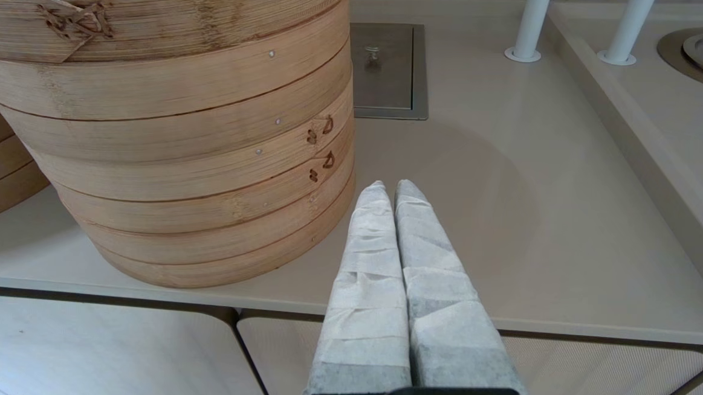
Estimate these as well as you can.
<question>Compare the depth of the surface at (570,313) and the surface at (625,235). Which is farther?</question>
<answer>the surface at (625,235)</answer>
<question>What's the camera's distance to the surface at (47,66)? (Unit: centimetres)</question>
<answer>approximately 19.2 centimetres</answer>
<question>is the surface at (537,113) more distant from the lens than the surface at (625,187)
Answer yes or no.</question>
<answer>yes</answer>
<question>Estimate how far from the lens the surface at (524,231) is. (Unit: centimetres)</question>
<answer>approximately 33.6 centimetres</answer>
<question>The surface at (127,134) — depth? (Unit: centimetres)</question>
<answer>approximately 21.5 centimetres</answer>
